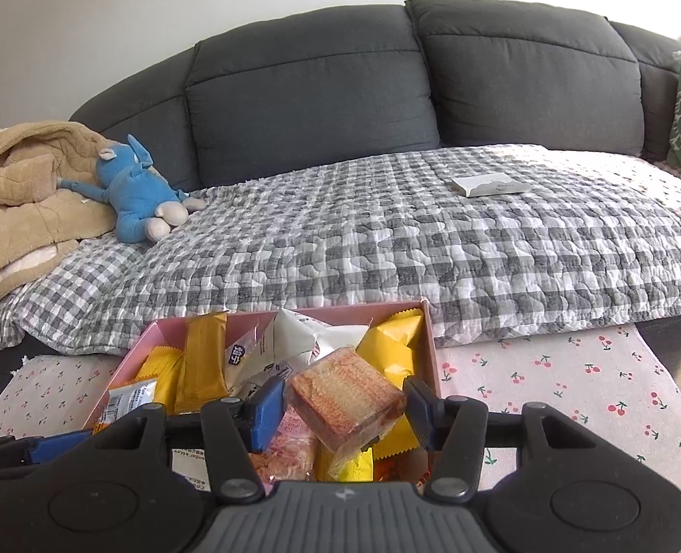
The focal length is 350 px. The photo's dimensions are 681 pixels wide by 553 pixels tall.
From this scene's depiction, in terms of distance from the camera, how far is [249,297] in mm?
334

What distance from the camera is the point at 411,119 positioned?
2.356 feet

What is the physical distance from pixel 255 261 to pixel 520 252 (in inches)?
10.17

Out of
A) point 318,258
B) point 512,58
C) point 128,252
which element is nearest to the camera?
point 318,258

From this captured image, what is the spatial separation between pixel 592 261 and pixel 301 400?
295 mm

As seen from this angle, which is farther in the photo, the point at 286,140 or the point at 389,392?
the point at 286,140

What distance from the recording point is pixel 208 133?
29.84 inches

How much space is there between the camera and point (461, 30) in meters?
0.645

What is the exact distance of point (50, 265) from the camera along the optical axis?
53.0cm

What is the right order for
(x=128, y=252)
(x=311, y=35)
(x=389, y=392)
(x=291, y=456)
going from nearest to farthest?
(x=389, y=392) < (x=291, y=456) < (x=128, y=252) < (x=311, y=35)

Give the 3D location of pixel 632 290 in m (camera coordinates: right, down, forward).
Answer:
(0.275, 0.008, 0.253)

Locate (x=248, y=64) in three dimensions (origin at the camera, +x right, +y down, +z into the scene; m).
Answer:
(-0.220, -0.514, 0.729)

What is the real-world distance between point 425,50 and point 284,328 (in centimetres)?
77.8

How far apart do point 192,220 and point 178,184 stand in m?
0.274

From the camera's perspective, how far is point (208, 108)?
29.52 inches

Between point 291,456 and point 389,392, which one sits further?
point 291,456

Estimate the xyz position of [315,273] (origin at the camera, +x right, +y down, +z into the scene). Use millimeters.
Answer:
(-23, -3, 330)

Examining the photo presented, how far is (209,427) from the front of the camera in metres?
0.077

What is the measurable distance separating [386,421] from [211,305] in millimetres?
263

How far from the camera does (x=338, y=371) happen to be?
13.4cm

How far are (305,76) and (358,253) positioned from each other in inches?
22.98

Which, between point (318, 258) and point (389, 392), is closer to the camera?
point (389, 392)

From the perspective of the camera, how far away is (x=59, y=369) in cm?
35.0
